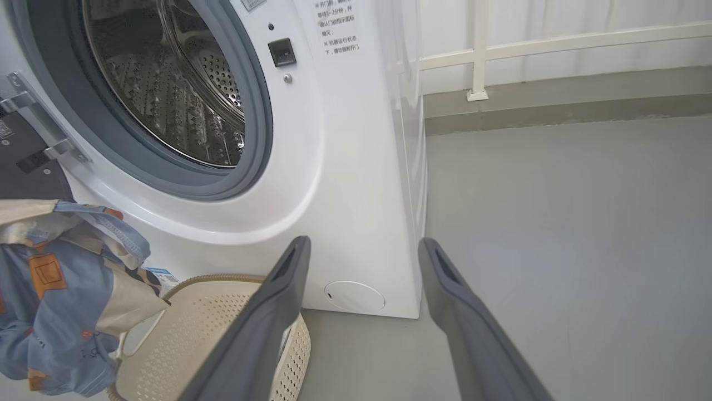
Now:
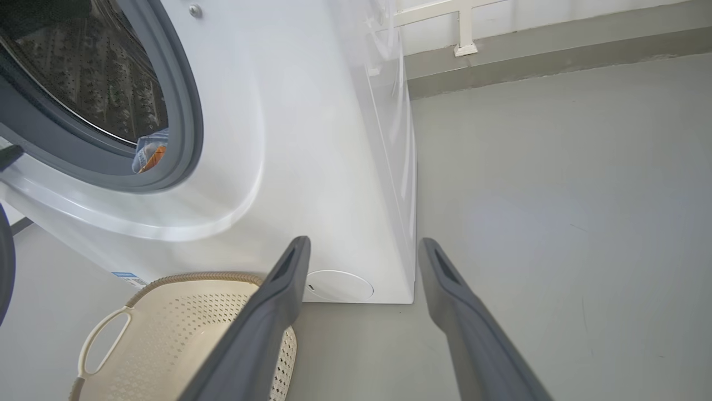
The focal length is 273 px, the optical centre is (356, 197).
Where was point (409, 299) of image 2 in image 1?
[416, 315]
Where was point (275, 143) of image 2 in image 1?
[329, 173]
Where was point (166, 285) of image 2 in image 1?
[197, 283]
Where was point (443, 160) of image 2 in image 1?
[452, 193]
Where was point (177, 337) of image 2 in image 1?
[200, 332]
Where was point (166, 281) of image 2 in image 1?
[197, 280]
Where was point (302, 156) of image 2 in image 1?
[348, 184]
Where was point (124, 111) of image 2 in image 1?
[178, 127]
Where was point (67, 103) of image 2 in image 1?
[142, 119]
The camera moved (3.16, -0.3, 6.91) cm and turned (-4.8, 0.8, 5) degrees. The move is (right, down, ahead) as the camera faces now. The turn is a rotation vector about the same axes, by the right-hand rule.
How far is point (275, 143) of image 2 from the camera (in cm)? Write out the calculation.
In image 1: (329, 173)
Lens distortion: small
Without the rotation = (329, 173) rotated by (4.8, -0.8, -5) degrees = (322, 152)
Shift in x = 322 - 275 = 47 px
Pixels from centre = 322 - 356 = -34 px
Depth = (focal length × move right - pixels from centre × move ahead) / shift = (273 × 3.16 - (-34) × 6.91) / 47 = (862.68 - (-234.94)) / 47 = 1097.62 / 47 = 23.4 cm
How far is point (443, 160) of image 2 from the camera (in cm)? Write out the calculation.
In image 1: (452, 193)
Lens distortion: small
Without the rotation = (452, 193) rotated by (4.8, -0.8, -5) degrees = (447, 162)
Shift in x = 447 - 443 = 4 px, too small to triangulate
Depth ≈ 66.8 cm
